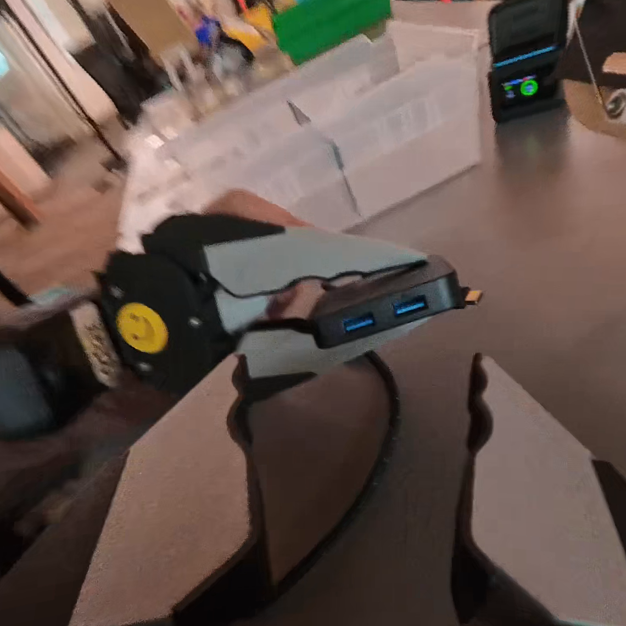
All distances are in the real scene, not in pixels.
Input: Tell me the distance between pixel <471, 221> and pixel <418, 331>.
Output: 13.5 cm
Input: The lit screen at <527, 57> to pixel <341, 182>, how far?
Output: 22.4 cm
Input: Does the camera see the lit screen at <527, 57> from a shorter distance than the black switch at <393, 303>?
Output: no
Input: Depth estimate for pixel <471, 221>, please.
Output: 38.5 cm
